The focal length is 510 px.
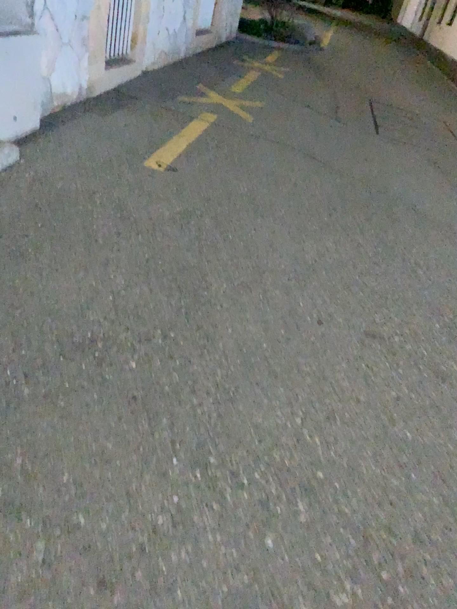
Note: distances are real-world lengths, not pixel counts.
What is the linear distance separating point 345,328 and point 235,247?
77 cm

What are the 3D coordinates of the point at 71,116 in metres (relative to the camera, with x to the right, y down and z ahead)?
(-1.20, -1.40, 3.91)

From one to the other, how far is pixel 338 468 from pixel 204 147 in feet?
9.75

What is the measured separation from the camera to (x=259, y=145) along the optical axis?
173 inches

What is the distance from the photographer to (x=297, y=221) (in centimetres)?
328

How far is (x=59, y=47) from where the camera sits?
3.65m

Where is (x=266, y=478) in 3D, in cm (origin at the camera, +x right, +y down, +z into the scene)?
(12, 56, 158)

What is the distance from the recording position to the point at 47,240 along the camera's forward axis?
2.40 meters

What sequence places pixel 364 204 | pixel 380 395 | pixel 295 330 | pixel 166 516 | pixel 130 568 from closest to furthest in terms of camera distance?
1. pixel 130 568
2. pixel 166 516
3. pixel 380 395
4. pixel 295 330
5. pixel 364 204

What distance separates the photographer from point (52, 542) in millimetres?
1268

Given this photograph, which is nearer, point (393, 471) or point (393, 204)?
point (393, 471)

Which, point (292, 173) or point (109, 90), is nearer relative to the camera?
point (292, 173)

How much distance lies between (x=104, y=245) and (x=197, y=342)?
78 cm

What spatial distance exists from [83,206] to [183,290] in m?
0.86

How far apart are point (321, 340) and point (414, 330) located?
0.57 m

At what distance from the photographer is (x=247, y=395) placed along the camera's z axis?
1.88 meters

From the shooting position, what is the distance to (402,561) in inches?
57.0

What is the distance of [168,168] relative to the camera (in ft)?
11.4

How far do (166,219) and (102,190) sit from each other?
1.45 feet

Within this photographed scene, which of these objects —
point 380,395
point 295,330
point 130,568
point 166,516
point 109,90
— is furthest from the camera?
point 109,90

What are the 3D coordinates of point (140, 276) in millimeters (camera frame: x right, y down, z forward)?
(-400, -101, 2328)

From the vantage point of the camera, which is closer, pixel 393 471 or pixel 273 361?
pixel 393 471

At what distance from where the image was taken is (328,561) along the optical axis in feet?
4.58
